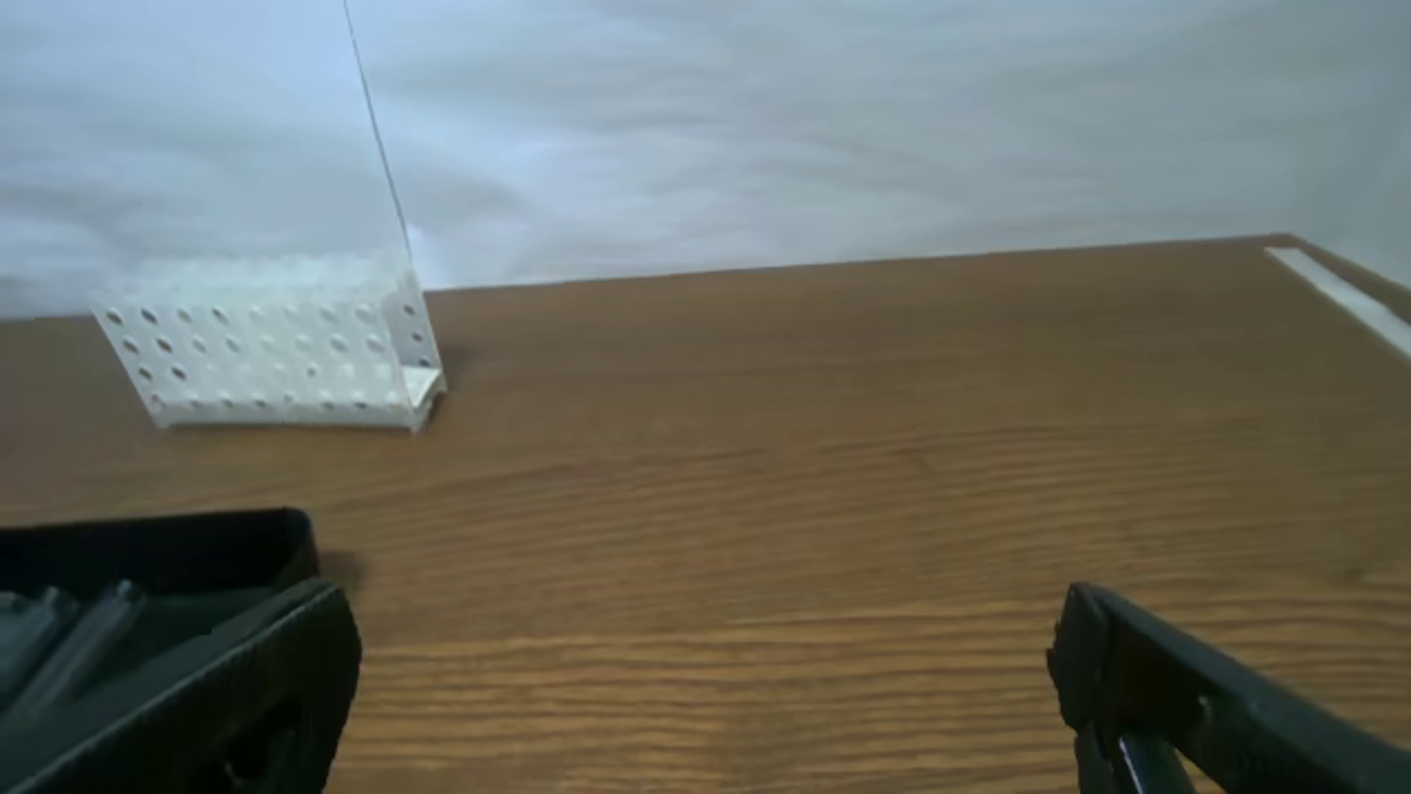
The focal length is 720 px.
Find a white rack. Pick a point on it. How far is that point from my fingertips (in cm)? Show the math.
Where the fingertips would meet: pixel (704, 626), depth ≈ 9.9 cm
White rack: pixel (261, 340), depth ≈ 43.7 cm
Ahead = object depth - fingertip depth = 43.7 - 9.9 = 33.8 cm
Right of the fingertips ≈ -26.8 cm
Down from the fingertips ≈ -6.9 cm
Straight-line distance = √(ahead² + right² + down²) = √(33.8² + (-26.8)² + (-6.9)²) = 43.7 cm
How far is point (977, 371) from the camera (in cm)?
47.4
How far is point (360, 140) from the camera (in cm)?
55.9
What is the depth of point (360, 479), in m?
0.41
